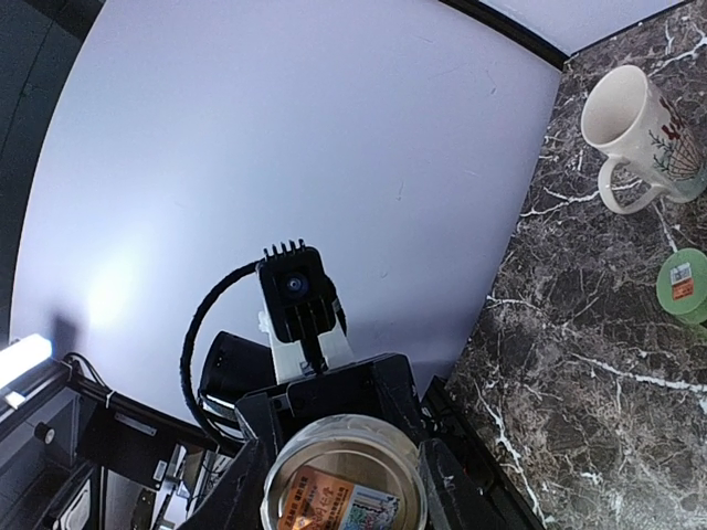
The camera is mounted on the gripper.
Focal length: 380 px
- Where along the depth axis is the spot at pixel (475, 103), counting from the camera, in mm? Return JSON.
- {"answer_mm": 651}
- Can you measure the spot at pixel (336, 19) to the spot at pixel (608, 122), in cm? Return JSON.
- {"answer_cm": 52.1}
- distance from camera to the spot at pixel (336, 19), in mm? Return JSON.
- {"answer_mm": 607}
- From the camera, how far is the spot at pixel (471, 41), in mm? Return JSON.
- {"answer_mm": 633}
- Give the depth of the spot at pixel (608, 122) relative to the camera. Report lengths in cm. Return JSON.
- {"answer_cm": 30.3}
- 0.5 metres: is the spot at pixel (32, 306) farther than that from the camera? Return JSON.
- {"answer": true}
